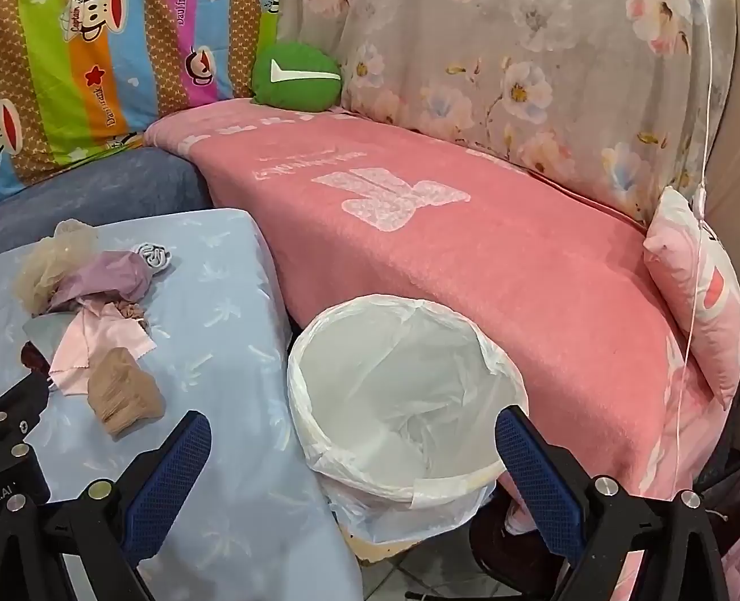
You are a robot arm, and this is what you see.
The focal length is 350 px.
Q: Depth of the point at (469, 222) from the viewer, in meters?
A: Estimated at 0.576m.
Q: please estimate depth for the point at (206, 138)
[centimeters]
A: Close to 79.6cm.
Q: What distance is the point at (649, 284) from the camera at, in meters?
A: The depth is 0.523m.
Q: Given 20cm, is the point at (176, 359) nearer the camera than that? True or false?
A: false
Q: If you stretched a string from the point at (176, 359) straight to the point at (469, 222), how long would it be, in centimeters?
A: ~48.8cm
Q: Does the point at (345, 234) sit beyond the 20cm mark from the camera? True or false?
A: true
